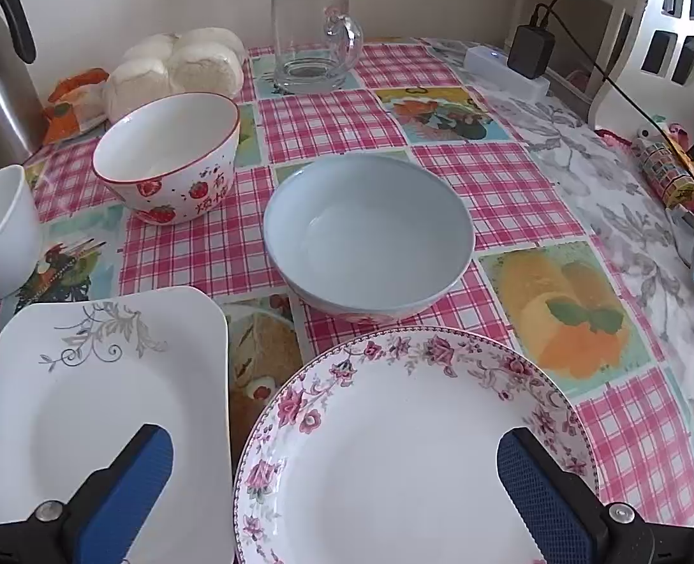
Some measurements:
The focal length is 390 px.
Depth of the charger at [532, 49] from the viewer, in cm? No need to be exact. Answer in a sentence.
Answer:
From the viewpoint of this photo, the charger at [532, 49] is 38 centimeters away.
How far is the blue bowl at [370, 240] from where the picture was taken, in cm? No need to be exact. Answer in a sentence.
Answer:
From where the picture was taken, the blue bowl at [370, 240] is about 24 centimeters away.
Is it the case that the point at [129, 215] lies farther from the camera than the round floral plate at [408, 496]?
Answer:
yes
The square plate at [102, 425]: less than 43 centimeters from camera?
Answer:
yes
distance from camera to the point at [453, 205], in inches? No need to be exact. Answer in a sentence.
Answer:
The point at [453, 205] sits 9 inches from the camera.
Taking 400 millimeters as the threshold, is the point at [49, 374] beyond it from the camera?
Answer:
no
